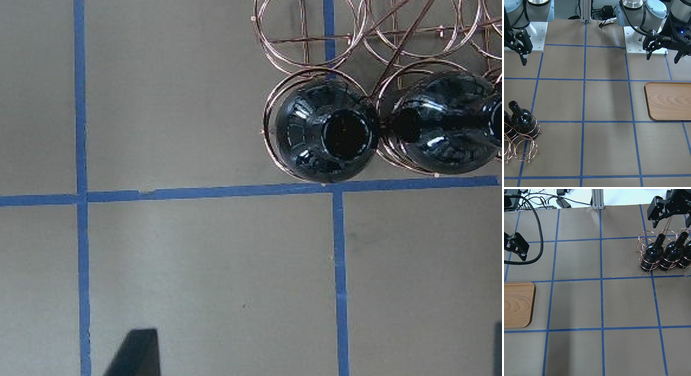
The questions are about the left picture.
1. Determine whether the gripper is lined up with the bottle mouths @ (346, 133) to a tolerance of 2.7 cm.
no
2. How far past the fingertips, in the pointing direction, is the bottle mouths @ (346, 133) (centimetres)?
roughly 11.4 cm
